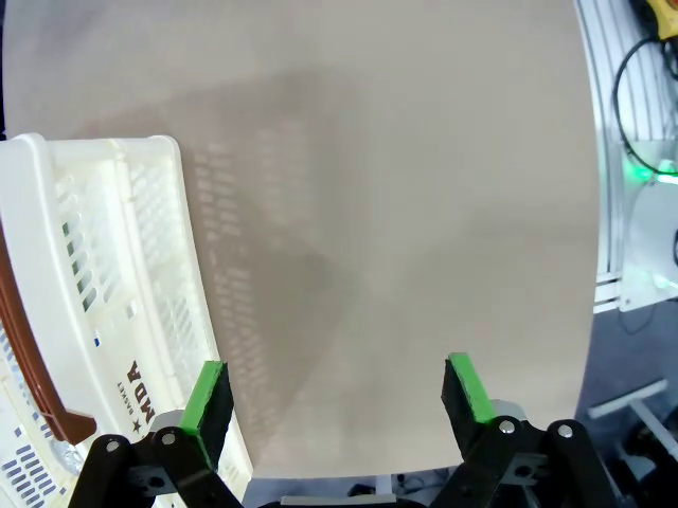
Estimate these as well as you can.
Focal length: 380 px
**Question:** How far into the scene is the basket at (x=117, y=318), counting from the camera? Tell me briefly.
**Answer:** The camera is 21.0 centimeters from the basket at (x=117, y=318).

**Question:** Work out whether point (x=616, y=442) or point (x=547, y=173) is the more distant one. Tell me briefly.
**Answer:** It would be point (x=616, y=442).

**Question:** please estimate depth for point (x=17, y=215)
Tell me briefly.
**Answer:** Looks like 12.7 centimeters.

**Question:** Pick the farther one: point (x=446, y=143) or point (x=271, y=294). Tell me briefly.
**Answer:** Point (x=271, y=294) lies farther out.

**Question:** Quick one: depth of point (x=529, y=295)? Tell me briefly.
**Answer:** Point (x=529, y=295) sits about 31.9 centimeters away.

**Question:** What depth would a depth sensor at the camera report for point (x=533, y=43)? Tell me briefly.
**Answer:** Its depth is about 25.6 centimeters.

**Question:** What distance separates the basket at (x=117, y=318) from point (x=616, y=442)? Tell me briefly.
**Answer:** ~216.5 centimeters

